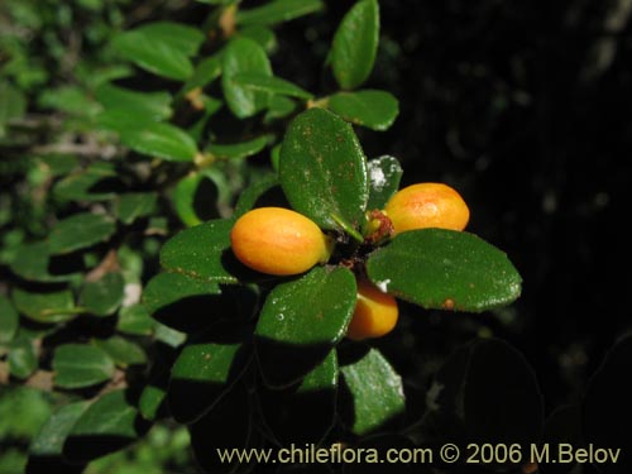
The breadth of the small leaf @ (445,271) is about 10 mm.
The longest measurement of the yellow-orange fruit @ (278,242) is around 13 mm.
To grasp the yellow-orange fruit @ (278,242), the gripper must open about 8 mm.
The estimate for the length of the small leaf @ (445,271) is 19 mm.
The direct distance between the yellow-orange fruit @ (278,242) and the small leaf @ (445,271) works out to 21 mm.
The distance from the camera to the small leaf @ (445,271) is 117 mm.
